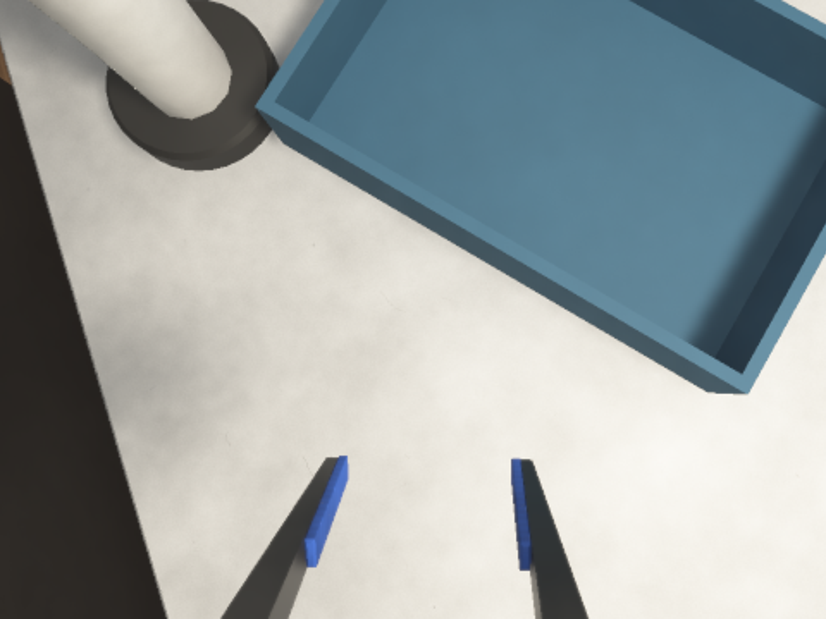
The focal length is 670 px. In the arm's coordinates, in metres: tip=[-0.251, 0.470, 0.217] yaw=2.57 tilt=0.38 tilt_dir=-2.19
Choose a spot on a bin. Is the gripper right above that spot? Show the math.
Bin: pixel (608, 152)
Spot straight below the gripper: (450, 416)
Offset right in the image ≈ 0.085 m
Offset up in the image ≈ 0.143 m
Image right, in the arm's axes = (cos(yaw), sin(yaw)) = (cos(2.57), sin(2.57)) = (-0.841, 0.541)
Image up, in the arm's axes = (-sin(yaw), cos(yaw)) = (-0.541, -0.841)
Move = offset right × image right + offset up × image up = 0.085 × (-0.841, 0.541) + 0.143 × (-0.541, -0.841) = (-0.149, -0.074) m
New position = tip + move = (-0.251, 0.470) + (-0.149, -0.074) = (-0.400, 0.396) m
Distance to move = √((-0.149)² + (-0.074)²) = 0.166 m
Lined up (within 0.02 m)? 0.166 ≥ 0.02, so no
